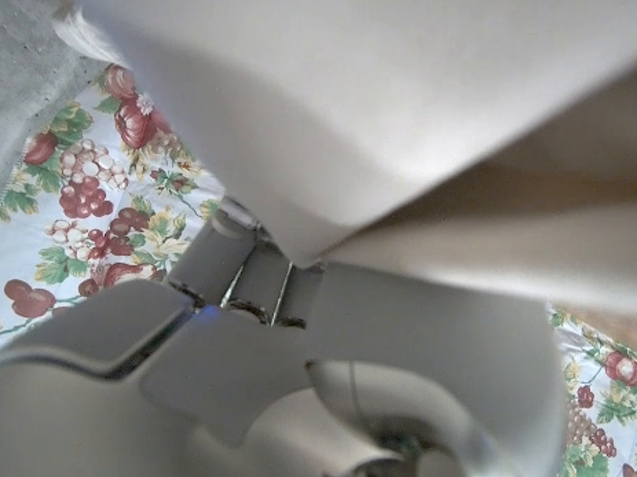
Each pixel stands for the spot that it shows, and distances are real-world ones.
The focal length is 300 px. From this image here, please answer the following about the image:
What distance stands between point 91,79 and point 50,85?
51 millimetres

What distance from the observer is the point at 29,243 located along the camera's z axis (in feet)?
1.459

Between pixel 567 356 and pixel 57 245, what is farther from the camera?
pixel 567 356

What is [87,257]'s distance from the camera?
477mm

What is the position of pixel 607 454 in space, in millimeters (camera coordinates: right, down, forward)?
(584, 403, 564)

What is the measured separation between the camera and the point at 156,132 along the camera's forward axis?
20.15 inches

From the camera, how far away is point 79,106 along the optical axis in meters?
0.477

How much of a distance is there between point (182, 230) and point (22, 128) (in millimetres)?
236

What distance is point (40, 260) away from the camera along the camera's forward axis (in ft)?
1.477

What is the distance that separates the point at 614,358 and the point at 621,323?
0.172 m

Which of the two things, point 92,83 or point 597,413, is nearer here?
point 92,83

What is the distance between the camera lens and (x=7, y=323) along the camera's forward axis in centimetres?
44.1

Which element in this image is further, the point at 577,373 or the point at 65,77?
the point at 577,373

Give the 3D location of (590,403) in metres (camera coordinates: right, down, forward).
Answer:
(0.549, 0.307, 0.568)

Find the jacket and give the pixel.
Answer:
[456, 105]

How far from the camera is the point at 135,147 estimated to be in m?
0.498

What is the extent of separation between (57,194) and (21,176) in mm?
45

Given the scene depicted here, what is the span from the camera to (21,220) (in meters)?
0.442
